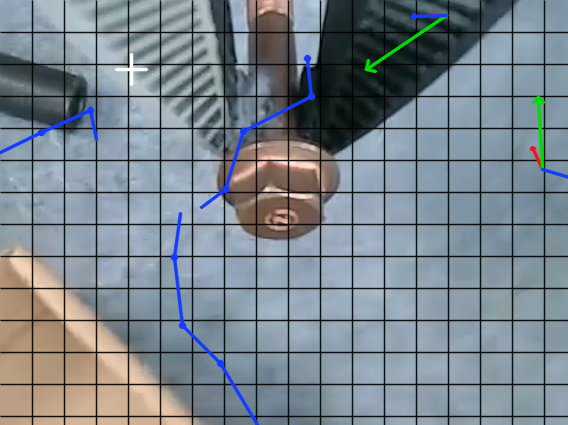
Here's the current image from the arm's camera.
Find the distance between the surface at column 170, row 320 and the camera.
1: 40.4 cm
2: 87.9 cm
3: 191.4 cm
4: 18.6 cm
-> 4: 18.6 cm
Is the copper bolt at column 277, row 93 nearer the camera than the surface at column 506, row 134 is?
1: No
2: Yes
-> 2: Yes
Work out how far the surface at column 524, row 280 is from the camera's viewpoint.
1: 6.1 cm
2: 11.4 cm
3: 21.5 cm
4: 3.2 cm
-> 3: 21.5 cm
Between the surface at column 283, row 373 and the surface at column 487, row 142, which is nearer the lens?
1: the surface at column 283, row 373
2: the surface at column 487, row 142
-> 1: the surface at column 283, row 373
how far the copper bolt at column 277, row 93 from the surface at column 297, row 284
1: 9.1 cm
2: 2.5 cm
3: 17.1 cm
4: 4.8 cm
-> 1: 9.1 cm
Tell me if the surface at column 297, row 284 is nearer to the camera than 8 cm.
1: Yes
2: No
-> 2: No
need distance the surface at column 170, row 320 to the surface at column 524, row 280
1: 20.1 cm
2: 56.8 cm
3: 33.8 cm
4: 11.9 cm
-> 4: 11.9 cm
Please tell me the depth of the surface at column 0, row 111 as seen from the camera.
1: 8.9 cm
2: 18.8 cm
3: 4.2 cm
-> 2: 18.8 cm
